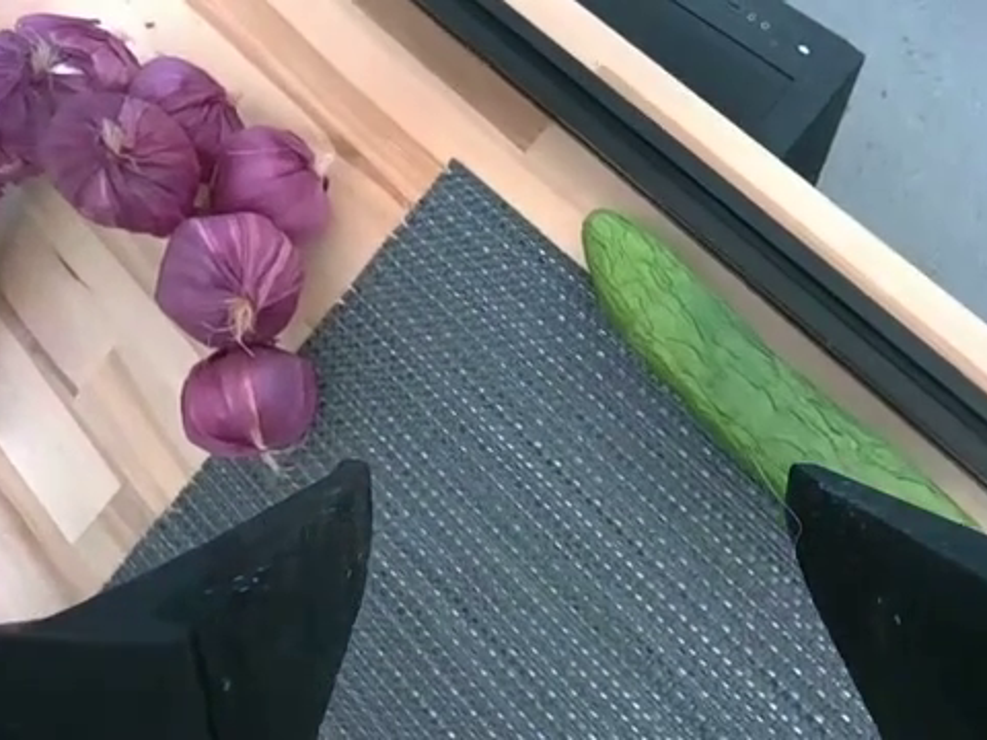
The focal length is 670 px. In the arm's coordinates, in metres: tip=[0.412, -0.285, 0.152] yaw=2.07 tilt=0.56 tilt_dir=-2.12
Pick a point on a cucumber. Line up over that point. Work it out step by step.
Cucumber: pixel (759, 381)
Where the gripper would land: (675, 470)
Gap right in the image ≈ 0.030 m
Gap up in the image ≈ 0.030 m
Image right, in the arm's axes = (cos(yaw), sin(yaw)) = (cos(2.07), sin(2.07)) = (-0.479, 0.878)
Image up, in the arm's axes = (-sin(yaw), cos(yaw)) = (-0.878, -0.479)
Move = gap right * image right + gap up * image up = 0.030 * (-0.479, 0.878) + 0.030 * (-0.878, -0.479) = (-0.041, 0.012) m
New position = tip + move = (0.412, -0.285) + (-0.041, 0.012) = (0.371, -0.273) m
Distance to move = sqrt((-0.041)^2 + 0.012^2) = 0.043 m
Lined up before moving (within 0.02 m)? 0.043 >= 0.02, so no
